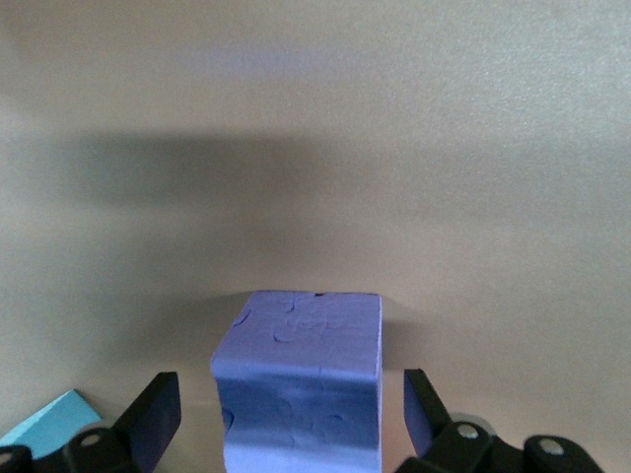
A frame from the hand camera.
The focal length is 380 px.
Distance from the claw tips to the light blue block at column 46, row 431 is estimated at 0.14 m.
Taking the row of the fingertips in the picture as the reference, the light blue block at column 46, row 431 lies below it.
